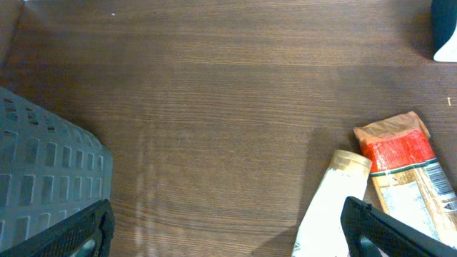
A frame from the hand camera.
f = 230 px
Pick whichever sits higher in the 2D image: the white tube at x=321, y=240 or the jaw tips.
The jaw tips
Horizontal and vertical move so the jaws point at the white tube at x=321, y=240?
0.12 metres right / 0.19 metres down
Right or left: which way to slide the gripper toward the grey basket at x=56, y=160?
Left
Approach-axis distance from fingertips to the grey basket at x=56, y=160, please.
0.13 metres
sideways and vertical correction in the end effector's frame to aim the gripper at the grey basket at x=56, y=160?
0.18 metres left / 0.06 metres down
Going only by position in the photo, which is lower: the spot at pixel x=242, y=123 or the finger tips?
The finger tips
